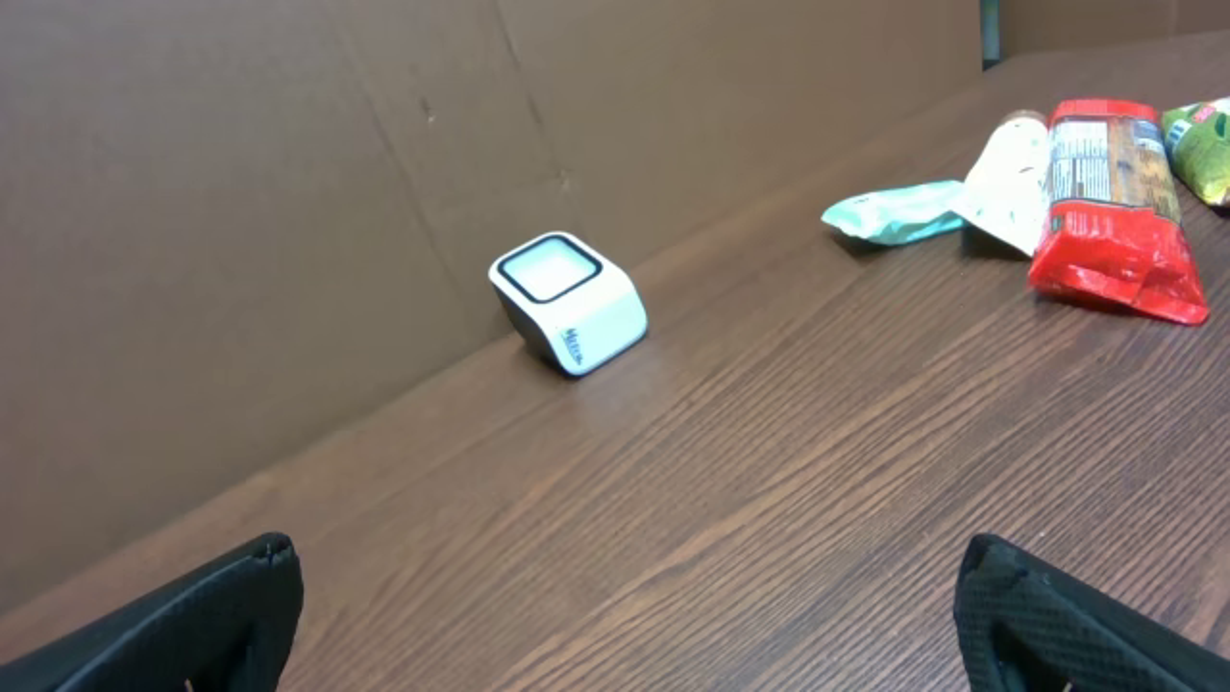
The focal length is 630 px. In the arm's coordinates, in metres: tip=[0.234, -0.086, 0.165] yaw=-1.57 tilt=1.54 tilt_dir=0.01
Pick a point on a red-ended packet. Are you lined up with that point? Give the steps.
Red-ended packet: pixel (1111, 256)
Where the gripper would land if it went straight down: below the image
Gap right in the image ~ 0.259 m
Gap up in the image ~ 0.279 m
Image right, in the arm's axes = (cos(yaw), sin(yaw)) = (cos(-1.57), sin(-1.57)) = (0.001, -1.000)
Image up, in the arm's axes = (-sin(yaw), cos(yaw)) = (1.000, 0.001)
Move = gap right * image right + gap up * image up = 0.259 * (0.001, -1.000) + 0.279 * (1.000, 0.001) = (0.279, -0.259) m
New position = tip + move = (0.234, -0.086) + (0.279, -0.259) = (0.513, -0.345) m
Distance to move = sqrt(0.279**2 + (-0.259)**2) = 0.381 m
Lined up (within 0.02 m)? 0.381 >= 0.02, so no
